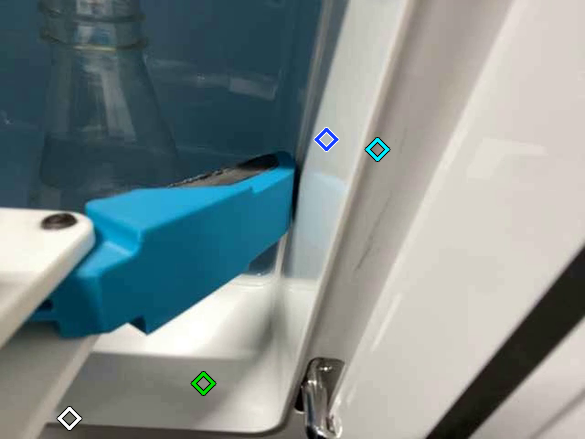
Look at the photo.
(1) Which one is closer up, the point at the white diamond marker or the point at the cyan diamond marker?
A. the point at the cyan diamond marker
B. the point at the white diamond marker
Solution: A
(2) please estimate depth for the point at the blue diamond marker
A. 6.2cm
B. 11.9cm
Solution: B
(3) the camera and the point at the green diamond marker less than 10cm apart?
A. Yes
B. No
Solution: B
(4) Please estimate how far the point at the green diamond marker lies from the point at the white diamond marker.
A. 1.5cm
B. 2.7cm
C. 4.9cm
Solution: C
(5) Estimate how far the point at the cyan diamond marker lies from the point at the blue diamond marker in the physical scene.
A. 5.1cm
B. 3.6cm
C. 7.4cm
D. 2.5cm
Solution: B
